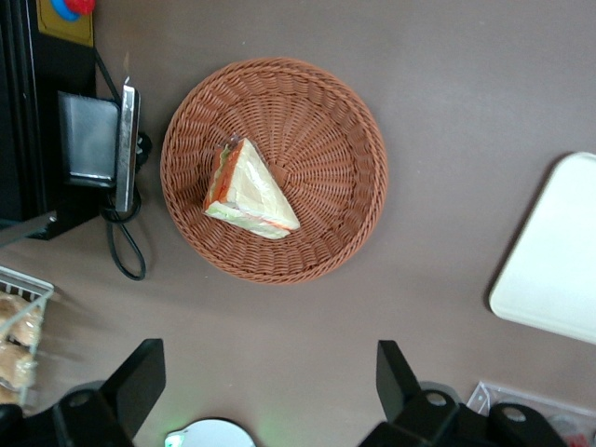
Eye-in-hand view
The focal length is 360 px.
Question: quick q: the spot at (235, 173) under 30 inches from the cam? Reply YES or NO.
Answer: YES

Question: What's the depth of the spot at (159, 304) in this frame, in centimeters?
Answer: ~59.3 centimeters

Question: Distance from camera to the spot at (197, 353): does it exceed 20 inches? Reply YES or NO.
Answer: YES

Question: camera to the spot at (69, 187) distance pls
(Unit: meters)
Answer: ~0.455 meters

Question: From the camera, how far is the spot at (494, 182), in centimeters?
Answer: ~51.0 centimeters

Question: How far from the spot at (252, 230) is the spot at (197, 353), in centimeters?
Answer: ~28.2 centimeters

